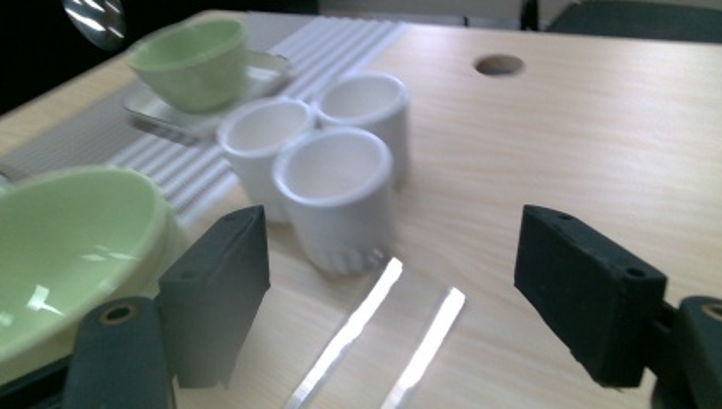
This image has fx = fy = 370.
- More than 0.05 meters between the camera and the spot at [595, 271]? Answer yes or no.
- Yes.
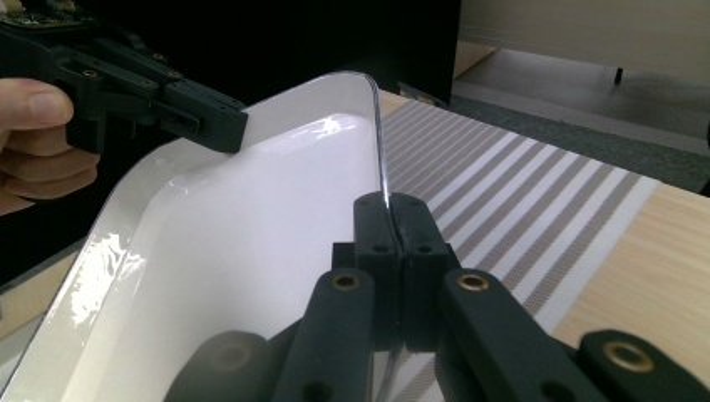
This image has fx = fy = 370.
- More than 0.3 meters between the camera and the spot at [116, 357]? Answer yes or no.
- No.
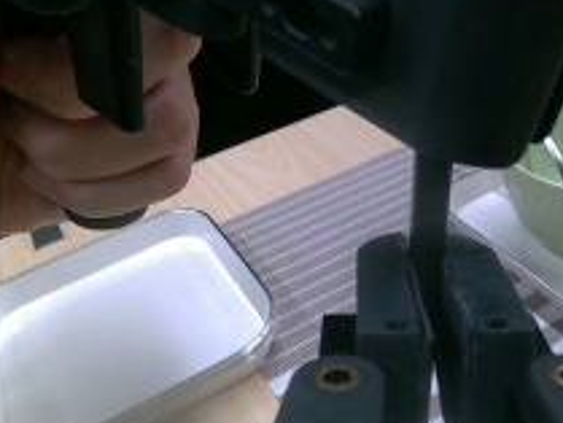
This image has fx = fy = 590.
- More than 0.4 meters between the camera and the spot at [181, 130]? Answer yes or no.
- No.
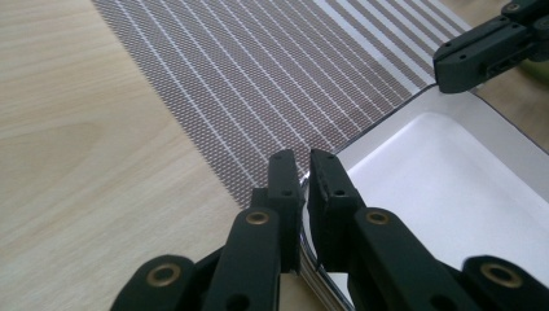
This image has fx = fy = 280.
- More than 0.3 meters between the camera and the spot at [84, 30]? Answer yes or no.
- No.
